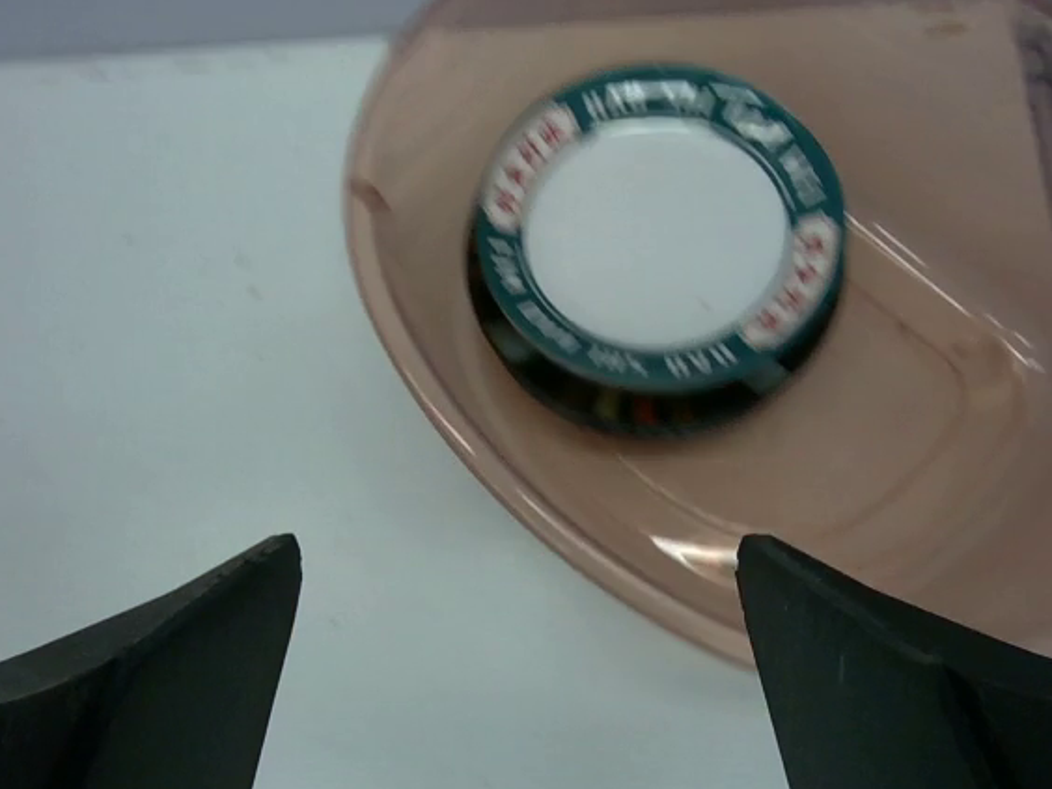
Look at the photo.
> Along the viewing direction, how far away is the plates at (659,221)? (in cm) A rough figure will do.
Approx. 43 cm.
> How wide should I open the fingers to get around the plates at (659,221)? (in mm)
Approx. 205 mm.
